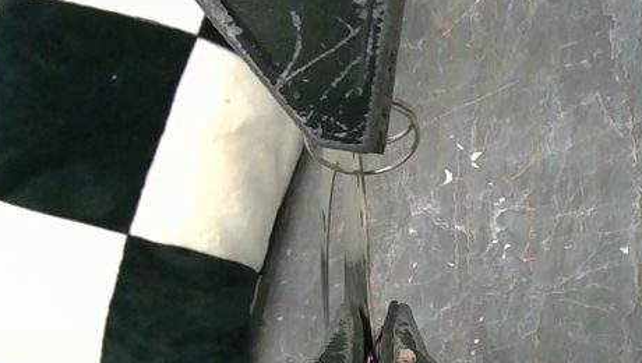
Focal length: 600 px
Q: Compared with pixel x=465, y=285, is pixel x=179, y=341 closer to the camera?
A: no
Q: Check: pixel x=366, y=194 nearer than 1000 millimetres to camera?
A: yes
Q: Straight-line distance, pixel x=123, y=316 to pixel x=366, y=194?
A: 200 millimetres
Q: Given pixel x=270, y=53 and pixel x=190, y=71, return the one closer to the camera.
A: pixel x=270, y=53
Q: Which one is closer up, pixel x=123, y=316 or pixel x=290, y=62?
A: pixel x=290, y=62
Q: How far off is pixel x=465, y=285 from pixel x=179, y=341?
A: 218 millimetres
